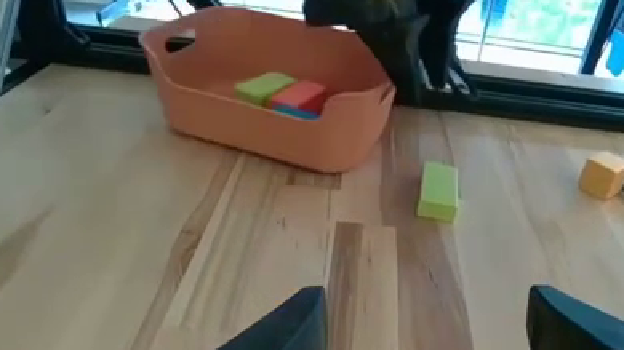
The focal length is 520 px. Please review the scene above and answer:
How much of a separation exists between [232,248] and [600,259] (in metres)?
0.266

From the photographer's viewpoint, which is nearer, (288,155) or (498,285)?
(498,285)

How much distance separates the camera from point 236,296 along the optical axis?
12.38 inches

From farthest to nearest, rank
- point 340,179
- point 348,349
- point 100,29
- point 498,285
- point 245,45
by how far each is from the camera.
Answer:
point 100,29 → point 245,45 → point 340,179 → point 498,285 → point 348,349

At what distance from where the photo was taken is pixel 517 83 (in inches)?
23.57

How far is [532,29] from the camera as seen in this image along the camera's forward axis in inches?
125.57

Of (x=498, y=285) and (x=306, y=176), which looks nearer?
(x=498, y=285)

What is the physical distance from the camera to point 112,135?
0.471 m

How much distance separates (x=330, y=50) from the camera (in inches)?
20.13

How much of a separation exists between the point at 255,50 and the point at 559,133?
1.075 feet

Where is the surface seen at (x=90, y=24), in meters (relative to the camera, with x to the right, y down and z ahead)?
(-0.236, -0.161, 0.617)

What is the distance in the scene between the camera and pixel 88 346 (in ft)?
0.921

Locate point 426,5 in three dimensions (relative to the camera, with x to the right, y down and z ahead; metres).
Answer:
(0.088, -0.128, 0.399)

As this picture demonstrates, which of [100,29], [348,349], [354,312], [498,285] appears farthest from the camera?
[100,29]

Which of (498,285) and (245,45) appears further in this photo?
(245,45)

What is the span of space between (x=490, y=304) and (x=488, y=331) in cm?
2.4

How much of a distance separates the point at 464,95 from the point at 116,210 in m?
0.363

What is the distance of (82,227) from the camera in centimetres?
36.3

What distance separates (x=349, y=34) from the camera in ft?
1.639

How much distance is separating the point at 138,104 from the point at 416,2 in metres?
0.283

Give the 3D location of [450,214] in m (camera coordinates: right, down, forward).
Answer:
(0.105, 0.030, 0.386)

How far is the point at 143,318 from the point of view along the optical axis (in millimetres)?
298

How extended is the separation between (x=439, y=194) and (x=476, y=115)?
19.9cm
